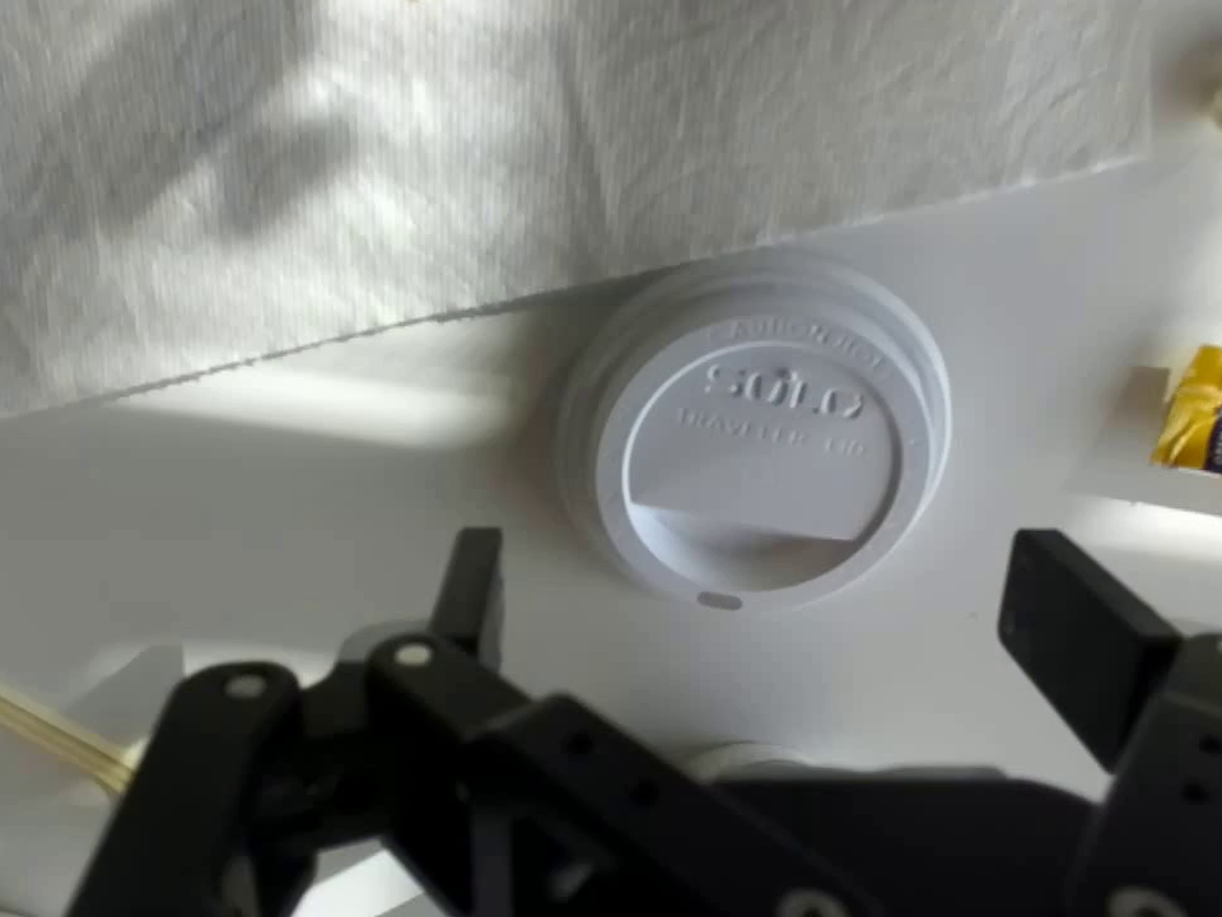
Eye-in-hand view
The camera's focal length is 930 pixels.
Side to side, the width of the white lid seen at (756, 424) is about 8 cm.
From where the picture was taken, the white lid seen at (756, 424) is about 20 cm away.
